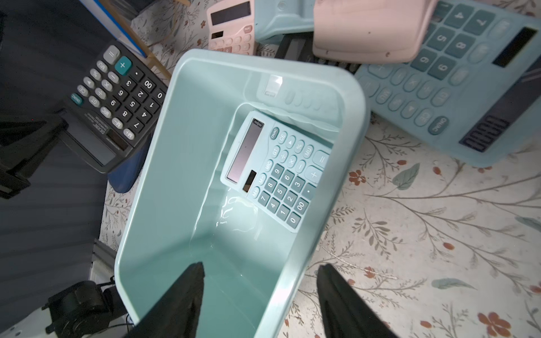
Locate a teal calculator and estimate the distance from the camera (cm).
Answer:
(277, 169), 27.4 cm

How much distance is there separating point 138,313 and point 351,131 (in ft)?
0.919

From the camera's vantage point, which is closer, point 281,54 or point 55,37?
point 281,54

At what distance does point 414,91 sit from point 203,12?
470mm

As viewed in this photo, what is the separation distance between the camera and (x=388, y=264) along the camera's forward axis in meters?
0.217

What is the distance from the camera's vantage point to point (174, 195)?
0.889 ft

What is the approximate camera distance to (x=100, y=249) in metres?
0.597

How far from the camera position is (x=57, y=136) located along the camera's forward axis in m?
0.280

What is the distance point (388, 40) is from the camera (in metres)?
0.187

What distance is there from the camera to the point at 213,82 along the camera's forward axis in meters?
0.240

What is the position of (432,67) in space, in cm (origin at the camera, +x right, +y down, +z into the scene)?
(17.0, -9.1, 18.9)

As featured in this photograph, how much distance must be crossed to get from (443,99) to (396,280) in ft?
0.602

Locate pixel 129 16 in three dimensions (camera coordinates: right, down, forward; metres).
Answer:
(-0.451, -0.475, 0.646)

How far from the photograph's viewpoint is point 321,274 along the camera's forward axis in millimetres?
91

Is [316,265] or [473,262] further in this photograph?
[316,265]

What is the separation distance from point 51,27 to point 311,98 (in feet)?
2.556

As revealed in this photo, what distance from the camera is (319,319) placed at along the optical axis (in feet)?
0.817

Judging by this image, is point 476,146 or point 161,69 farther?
point 161,69
